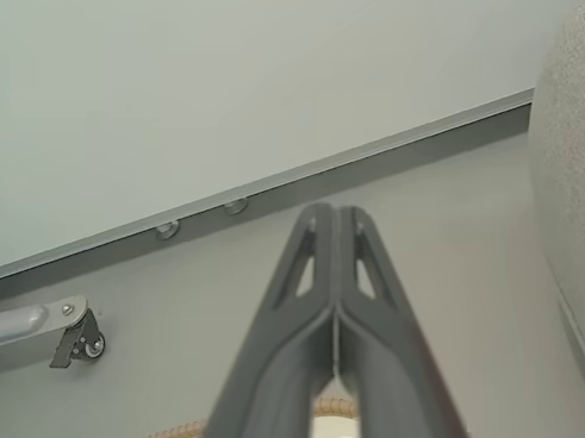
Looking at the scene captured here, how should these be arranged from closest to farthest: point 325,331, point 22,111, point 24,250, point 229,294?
point 325,331
point 22,111
point 229,294
point 24,250

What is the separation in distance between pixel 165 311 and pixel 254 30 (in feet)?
1.27

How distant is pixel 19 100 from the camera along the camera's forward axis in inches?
26.77

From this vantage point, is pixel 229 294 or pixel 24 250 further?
pixel 24 250

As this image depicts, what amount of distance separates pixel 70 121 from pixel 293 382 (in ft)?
2.29

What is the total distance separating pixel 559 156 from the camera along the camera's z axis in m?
0.34

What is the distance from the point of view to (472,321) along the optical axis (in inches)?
23.59

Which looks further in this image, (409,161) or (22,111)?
(409,161)

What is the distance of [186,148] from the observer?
0.73 meters

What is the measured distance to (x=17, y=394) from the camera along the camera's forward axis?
0.80 meters

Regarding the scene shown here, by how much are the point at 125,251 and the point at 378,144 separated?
0.43 m

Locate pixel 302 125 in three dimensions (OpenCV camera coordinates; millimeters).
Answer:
(12, -115, 714)

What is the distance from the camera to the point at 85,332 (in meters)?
0.75

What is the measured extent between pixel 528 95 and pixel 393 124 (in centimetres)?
16.6

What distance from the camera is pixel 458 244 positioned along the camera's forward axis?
671mm

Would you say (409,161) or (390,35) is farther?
(409,161)

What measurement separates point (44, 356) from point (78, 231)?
175mm

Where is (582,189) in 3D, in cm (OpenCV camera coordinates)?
(16.0, -1.6, 31.5)

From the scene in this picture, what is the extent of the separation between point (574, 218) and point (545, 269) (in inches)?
11.72

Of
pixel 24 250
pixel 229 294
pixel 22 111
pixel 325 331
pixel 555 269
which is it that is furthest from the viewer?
pixel 24 250

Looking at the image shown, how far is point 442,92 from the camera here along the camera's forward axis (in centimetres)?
68.6

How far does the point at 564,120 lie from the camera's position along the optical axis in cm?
33.6

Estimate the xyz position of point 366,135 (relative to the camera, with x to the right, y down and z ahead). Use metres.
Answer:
(0.094, -0.106, 0.727)
